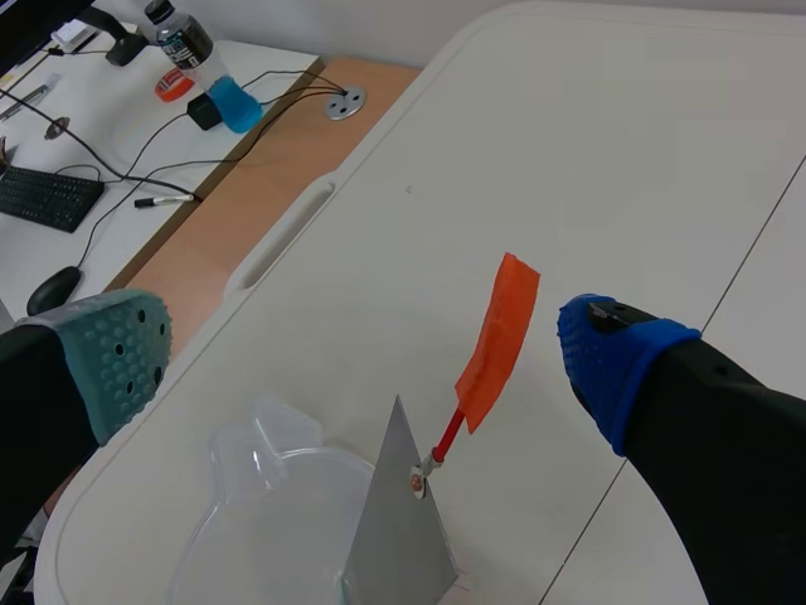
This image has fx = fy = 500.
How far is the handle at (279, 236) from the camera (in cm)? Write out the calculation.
True span ≈ 12.2 cm
Endpoints: (227, 297), (333, 175)
Span in pixels = sqrt((333 - 227)^2 + (297 - 175)^2) = 162 px
Depth = focal length * true span / span in pixels = 500 * 12.2 / 162 = 37.7 cm
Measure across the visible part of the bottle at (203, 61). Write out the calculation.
True span ≈ 6.1 cm
Endpoints: (187, 76), (216, 52)
Span in pixels = sqrt((216 - 187)^2 + (76 - 52)^2) = 38 px
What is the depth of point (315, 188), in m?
0.388
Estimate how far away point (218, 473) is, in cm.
28.9
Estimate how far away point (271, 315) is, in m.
0.333
